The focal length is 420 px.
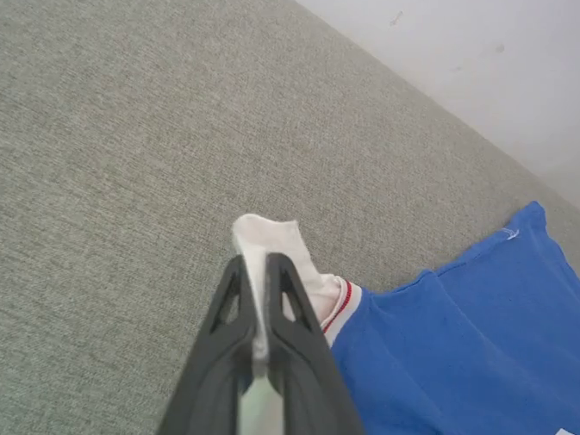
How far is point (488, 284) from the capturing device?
299 millimetres

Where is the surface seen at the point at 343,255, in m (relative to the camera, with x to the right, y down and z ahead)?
(0.030, 0.022, 0.246)

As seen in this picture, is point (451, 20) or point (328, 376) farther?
point (451, 20)

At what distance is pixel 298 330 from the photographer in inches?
3.11

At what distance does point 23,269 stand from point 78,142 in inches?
2.52

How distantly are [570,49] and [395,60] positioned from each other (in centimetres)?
20.8

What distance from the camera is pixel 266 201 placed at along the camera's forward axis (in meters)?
0.236

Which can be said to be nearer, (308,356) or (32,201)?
(308,356)

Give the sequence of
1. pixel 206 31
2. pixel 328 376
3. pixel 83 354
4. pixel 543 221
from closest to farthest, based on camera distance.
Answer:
pixel 328 376 → pixel 83 354 → pixel 206 31 → pixel 543 221

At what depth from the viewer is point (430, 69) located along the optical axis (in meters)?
0.569

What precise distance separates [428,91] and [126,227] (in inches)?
20.40

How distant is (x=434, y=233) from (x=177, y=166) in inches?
7.07

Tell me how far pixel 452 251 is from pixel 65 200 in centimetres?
24.2

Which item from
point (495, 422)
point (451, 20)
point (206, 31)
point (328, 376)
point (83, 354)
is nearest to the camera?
point (328, 376)

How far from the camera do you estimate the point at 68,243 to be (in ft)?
0.577

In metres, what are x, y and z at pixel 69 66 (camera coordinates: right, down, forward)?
(-0.113, -0.077, 0.211)

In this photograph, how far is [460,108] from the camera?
60.6 cm

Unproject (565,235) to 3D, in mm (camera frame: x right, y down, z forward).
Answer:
(262, 17, 409)

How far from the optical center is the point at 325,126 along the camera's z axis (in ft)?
0.967

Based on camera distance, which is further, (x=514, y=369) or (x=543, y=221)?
(x=543, y=221)

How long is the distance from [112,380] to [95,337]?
0.018 metres

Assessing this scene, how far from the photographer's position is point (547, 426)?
0.254 metres

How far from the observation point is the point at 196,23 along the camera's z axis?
0.926 feet
